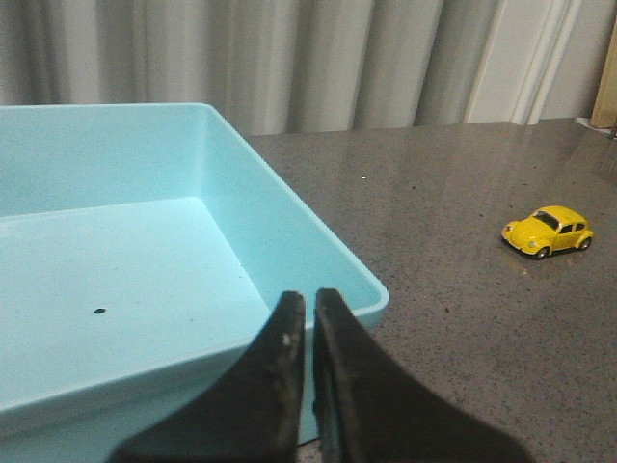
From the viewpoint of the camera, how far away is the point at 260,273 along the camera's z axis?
0.368 metres

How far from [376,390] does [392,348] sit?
30.1 cm

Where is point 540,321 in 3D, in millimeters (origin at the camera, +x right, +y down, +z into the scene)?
(197, 93, 408)

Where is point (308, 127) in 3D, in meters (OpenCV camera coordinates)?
(-0.002, -0.137, 0.769)

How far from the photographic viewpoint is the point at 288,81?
69.8cm

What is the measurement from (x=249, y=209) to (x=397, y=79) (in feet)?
1.674

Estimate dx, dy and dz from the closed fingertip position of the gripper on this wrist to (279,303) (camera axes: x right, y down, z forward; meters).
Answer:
(-0.006, -0.013, -0.014)

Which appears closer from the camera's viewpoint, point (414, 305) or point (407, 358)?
point (407, 358)

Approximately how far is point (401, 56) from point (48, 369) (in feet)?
2.209

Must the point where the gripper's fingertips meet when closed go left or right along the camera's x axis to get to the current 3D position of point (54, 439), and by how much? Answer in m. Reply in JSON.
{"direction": "left", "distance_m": 0.094}

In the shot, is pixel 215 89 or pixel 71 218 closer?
pixel 71 218

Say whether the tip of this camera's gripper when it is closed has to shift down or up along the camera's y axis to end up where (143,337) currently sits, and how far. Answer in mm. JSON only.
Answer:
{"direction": "down", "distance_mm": 52}

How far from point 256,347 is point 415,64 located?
77.4 centimetres

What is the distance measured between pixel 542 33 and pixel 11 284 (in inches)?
35.64

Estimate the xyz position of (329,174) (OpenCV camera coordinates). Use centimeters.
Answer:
(2.6, -4.9, 61.1)

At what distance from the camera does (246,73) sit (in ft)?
2.279

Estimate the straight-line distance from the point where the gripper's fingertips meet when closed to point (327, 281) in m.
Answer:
0.169

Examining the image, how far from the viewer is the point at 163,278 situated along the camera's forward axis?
377 mm

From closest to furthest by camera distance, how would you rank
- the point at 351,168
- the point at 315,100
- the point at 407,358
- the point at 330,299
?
the point at 330,299
the point at 407,358
the point at 351,168
the point at 315,100

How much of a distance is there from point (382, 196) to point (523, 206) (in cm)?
18.7

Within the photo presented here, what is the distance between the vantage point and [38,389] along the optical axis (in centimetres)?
28.0

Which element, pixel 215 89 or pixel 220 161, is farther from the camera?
pixel 215 89

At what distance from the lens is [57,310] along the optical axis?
1.098 feet

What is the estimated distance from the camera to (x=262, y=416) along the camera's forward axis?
0.061 m

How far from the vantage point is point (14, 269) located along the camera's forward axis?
36.4 centimetres

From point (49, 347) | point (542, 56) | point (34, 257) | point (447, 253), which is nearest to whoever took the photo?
point (49, 347)

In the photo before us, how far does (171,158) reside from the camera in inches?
18.05
